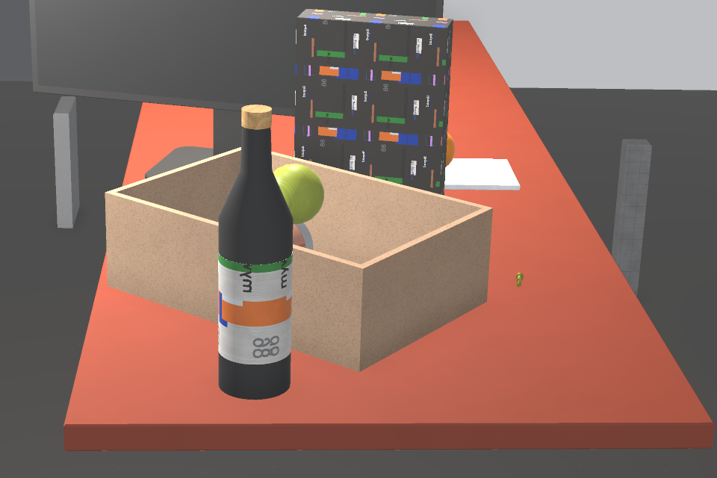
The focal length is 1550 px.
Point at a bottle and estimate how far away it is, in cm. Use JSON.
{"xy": [255, 272], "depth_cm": 155.8}
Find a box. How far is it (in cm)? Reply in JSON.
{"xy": [374, 95], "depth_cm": 195.8}
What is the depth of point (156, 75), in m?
2.285
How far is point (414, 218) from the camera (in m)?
1.897
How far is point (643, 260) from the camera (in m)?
4.703
